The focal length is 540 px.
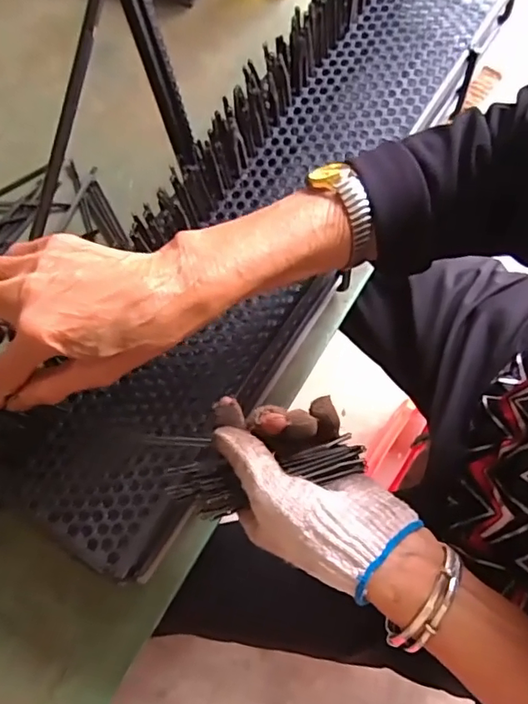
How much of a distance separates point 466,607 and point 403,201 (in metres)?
0.236

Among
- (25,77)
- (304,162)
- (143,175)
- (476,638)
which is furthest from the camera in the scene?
(25,77)

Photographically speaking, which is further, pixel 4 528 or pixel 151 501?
pixel 4 528

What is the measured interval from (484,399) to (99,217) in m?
0.403

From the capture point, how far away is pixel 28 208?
1.862ft

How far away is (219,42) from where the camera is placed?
2.113 feet

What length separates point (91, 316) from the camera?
0.986 ft

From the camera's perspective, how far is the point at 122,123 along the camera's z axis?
2.034 feet

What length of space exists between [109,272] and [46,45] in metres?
0.479

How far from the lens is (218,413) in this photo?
13.58 inches

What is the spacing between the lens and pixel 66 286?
0.998ft

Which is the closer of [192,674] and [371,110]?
[371,110]

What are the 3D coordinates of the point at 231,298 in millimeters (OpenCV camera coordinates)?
(-17, -29, 320)

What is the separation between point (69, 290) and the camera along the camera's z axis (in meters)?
0.303

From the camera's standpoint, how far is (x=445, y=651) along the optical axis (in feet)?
0.880

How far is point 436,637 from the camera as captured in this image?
26.8cm

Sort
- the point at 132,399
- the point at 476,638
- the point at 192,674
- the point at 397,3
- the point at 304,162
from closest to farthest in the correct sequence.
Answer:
the point at 476,638 < the point at 132,399 < the point at 304,162 < the point at 397,3 < the point at 192,674

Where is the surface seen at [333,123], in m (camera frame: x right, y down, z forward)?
(0.060, -0.187, 0.470)

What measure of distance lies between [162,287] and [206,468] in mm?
115

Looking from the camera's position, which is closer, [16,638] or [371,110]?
[16,638]

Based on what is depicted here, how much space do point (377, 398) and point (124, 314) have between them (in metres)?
0.876

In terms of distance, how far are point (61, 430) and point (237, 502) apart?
15.8 cm

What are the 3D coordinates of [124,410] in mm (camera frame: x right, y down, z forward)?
(-103, 47, 409)
